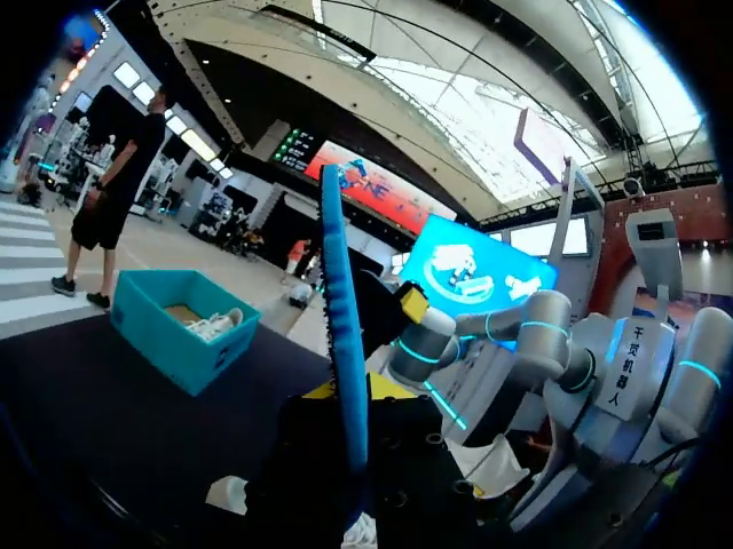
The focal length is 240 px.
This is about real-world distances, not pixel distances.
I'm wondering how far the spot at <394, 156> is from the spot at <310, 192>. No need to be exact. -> 2.9 meters
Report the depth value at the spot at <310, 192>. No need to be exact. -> 7.5 meters
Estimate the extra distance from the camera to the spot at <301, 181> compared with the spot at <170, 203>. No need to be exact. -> 2.4 meters
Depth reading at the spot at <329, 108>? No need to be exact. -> 5.6 meters
